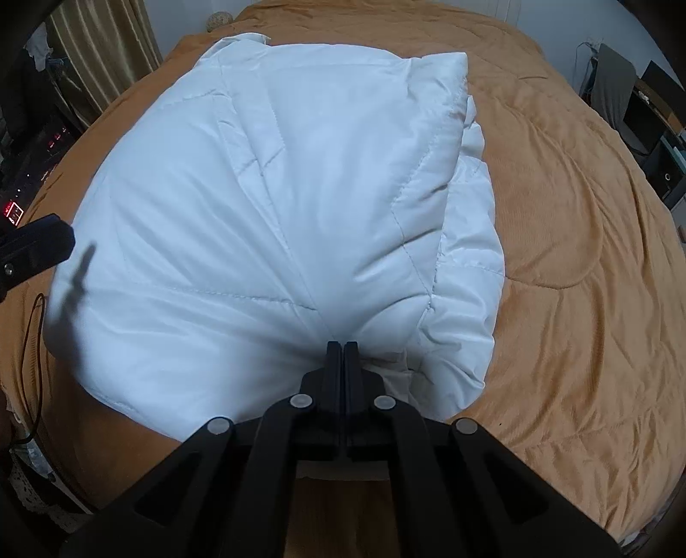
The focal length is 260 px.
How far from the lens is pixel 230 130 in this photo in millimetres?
127

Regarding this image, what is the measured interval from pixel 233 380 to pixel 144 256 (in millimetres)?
84

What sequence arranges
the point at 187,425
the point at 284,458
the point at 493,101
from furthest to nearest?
1. the point at 493,101
2. the point at 187,425
3. the point at 284,458

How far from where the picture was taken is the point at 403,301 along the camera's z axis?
0.388 feet

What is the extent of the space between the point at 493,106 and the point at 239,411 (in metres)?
0.496

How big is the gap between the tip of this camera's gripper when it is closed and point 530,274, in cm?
18.4

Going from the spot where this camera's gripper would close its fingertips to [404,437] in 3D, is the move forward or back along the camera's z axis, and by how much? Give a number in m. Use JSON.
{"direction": "back", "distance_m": 0.067}

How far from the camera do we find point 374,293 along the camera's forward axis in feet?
0.389

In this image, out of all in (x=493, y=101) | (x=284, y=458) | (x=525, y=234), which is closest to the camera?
(x=284, y=458)

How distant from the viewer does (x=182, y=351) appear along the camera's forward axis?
0.365 ft

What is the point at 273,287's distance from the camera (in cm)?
12.3

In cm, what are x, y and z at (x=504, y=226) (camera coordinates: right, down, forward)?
(15.2, -5.1, 20.8)

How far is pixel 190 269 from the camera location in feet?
0.391

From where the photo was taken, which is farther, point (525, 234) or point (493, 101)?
point (493, 101)

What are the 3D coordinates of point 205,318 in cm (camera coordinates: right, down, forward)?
(-6.6, 1.7, 11.6)

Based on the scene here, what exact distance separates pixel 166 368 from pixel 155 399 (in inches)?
0.88

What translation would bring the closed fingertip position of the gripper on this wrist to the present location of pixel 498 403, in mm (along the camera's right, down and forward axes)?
(113, 51, 22)

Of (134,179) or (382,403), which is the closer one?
(382,403)

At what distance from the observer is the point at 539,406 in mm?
144

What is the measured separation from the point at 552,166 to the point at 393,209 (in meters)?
0.314

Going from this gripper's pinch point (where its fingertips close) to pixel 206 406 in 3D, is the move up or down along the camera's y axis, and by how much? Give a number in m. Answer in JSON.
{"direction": "down", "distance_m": 0.025}

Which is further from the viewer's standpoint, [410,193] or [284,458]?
[410,193]

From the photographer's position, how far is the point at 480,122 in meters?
0.277

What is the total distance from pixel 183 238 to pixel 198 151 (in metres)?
0.053

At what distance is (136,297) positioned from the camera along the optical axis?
113 mm

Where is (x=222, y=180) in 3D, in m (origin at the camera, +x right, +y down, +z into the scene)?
(-0.062, -0.054, 0.122)

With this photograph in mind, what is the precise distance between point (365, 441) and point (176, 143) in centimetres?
18.1
